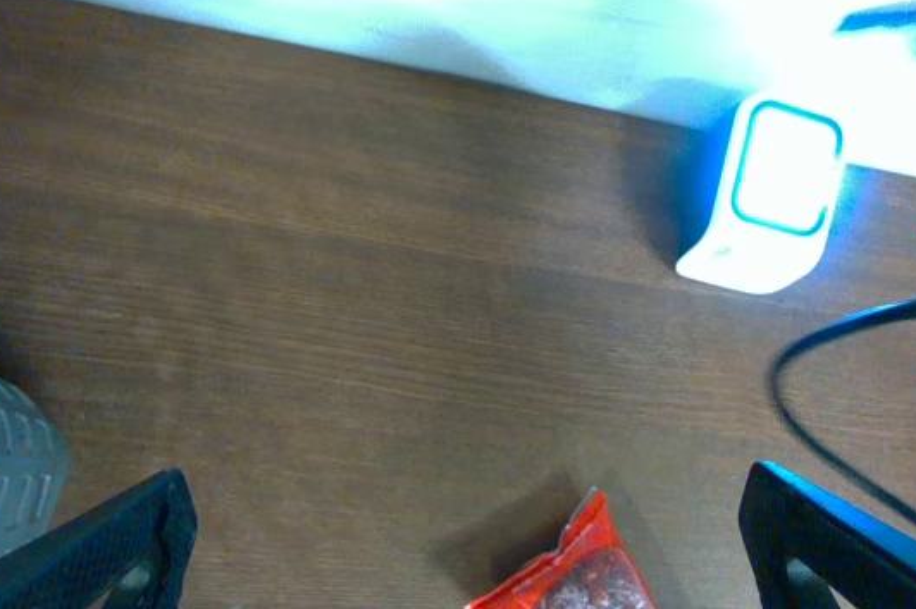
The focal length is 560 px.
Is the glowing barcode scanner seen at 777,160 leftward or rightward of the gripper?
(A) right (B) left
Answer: A
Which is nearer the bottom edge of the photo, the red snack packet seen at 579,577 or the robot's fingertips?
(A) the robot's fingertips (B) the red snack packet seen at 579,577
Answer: B
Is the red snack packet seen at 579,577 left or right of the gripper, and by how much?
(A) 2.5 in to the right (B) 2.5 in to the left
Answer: A
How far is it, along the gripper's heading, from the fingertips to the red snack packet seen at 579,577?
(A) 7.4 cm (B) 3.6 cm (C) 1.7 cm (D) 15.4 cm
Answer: D
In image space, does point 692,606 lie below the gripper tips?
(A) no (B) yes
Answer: B
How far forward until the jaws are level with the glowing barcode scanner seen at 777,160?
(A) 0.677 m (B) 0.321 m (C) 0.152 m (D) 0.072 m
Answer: B
